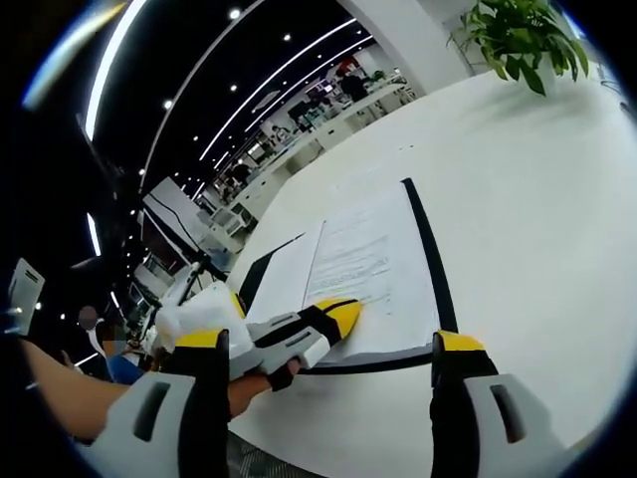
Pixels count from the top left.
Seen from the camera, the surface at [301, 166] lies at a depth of one hundred thirty-one inches.
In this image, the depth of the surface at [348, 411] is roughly six inches.
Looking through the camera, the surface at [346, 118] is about eighty-two inches away.
